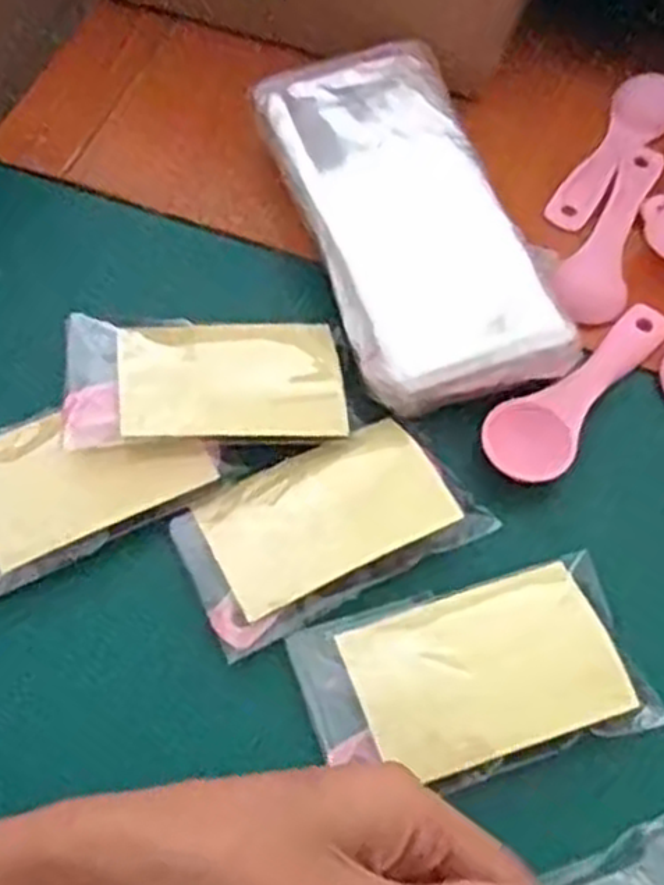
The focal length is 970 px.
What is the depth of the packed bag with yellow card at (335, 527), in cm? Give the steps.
Opposite edges: (196, 592), (443, 468)
Physical span ≈ 10.7 cm
Apparent span = √((443 − 196)² + (592 − 468)²) = 276 px
Depth = focal length × physical span / apparent span = 970 × 10.7 / 276 = 37.6 cm
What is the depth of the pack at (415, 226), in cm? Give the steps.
Opposite edges: (344, 54), (480, 396)
Physical span ≈ 16.5 cm
Apparent span = √((480 − 344)² + (396 − 54)²) = 368 px
Depth = focal length × physical span / apparent span = 970 × 16.5 / 368 = 43.5 cm
